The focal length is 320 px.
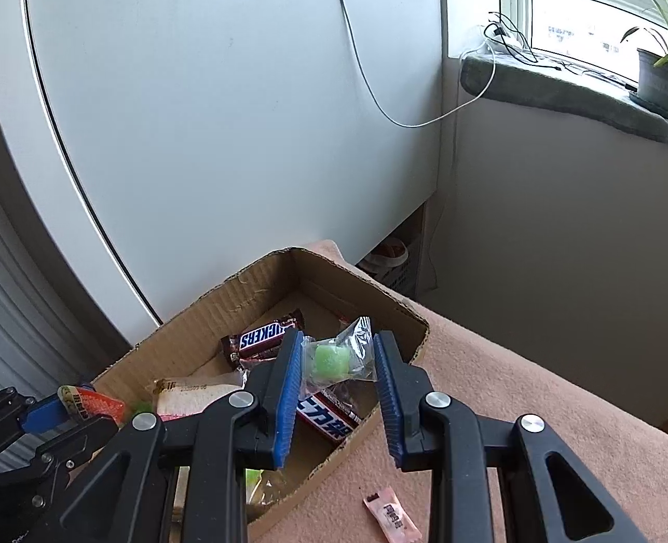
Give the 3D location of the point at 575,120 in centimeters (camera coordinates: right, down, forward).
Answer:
(42.3, -25.7, 39.2)

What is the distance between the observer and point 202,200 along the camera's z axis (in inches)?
11.26

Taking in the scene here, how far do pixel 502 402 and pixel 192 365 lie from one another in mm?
281

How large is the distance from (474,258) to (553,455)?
745mm

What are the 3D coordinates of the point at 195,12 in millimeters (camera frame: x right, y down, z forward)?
(-118, -216, 184)

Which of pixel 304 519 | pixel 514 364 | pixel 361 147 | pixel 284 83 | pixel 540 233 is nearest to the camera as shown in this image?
pixel 304 519

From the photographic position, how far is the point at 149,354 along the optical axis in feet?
0.782

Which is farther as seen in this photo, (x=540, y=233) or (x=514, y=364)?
(x=540, y=233)

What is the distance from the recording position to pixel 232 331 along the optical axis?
29.9cm

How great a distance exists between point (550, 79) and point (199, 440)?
25.06 inches

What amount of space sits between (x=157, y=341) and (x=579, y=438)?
1.236 feet

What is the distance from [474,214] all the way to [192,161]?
60.6cm

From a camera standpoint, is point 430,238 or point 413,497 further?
point 430,238

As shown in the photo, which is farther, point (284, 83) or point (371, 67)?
point (371, 67)

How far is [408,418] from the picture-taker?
7.4 centimetres

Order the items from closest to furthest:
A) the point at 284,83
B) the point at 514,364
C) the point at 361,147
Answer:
the point at 514,364
the point at 284,83
the point at 361,147

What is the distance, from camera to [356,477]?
20.4cm

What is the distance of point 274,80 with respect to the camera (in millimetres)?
282

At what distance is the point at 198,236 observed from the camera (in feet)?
0.985

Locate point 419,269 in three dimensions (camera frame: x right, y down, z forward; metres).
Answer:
(0.244, -0.006, 0.893)

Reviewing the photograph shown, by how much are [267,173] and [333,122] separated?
0.383ft

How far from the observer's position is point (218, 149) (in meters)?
0.274

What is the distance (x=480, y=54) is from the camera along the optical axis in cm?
48.3
